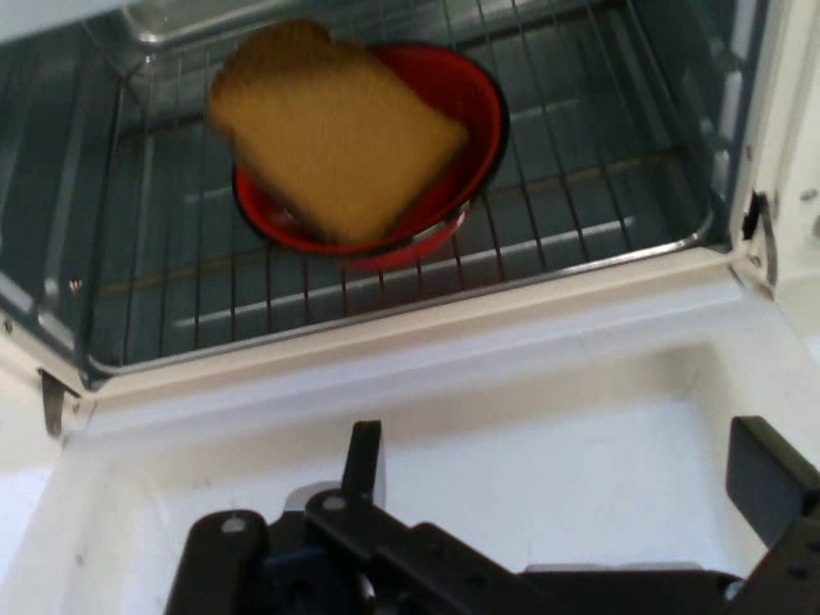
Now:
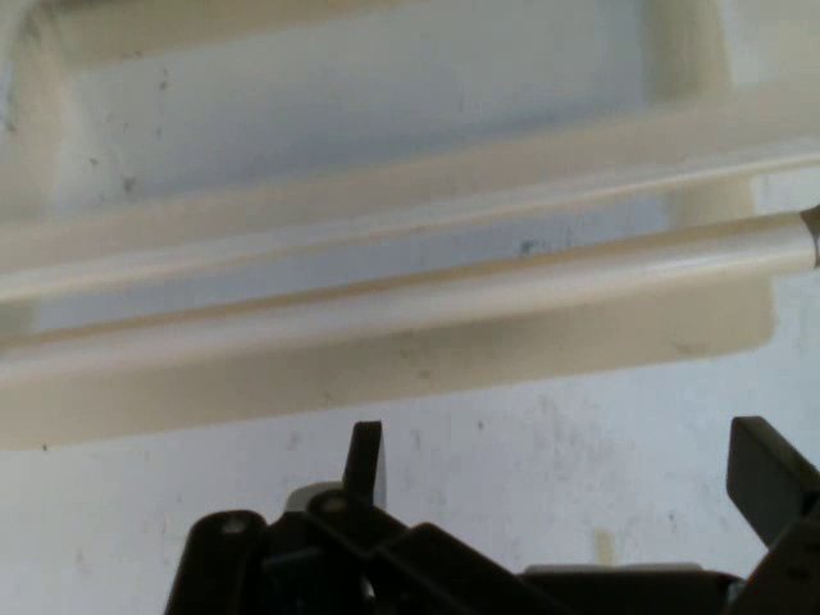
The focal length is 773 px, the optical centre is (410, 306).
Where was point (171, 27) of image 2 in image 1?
[238, 466]
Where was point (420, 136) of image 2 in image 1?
hidden
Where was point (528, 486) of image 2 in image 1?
out of view
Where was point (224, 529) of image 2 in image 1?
on the gripper
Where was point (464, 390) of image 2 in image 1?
out of view
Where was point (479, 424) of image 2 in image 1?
out of view
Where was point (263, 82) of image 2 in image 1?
hidden
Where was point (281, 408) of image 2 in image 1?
out of view
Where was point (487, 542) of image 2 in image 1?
out of view
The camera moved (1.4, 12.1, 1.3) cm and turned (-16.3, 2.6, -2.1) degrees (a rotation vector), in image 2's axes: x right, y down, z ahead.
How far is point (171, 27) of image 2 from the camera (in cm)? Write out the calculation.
Same point in image 1: (238, 466)
Lens distortion: small
Corrected for the turn = (238, 466) rotated by (16.3, -2.6, 2.1) degrees = (202, 237)
Shift in y = 237 − 27 = 210 px
Pixels from centre = 237 − 306 = -69 px
Depth = (focal length × move down − pixels from centre × move ahead) / shift = (773 × 12.1 − (-69) × 1.3) / 210 = (9353.3 − (-89.7)) / 210 = 9443 / 210 = 45.0 cm
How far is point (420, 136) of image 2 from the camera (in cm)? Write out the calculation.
Same point in image 1: hidden, so can't triangulate
Depth ≈ 41.2 cm
